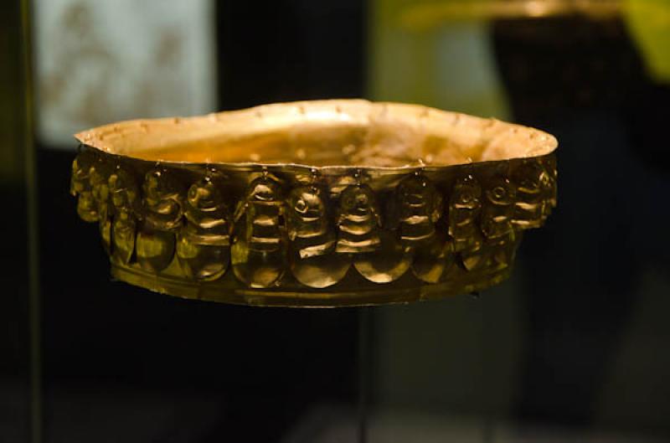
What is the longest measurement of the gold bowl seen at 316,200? 19.5 cm
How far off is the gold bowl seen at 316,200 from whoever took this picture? 64.8 cm
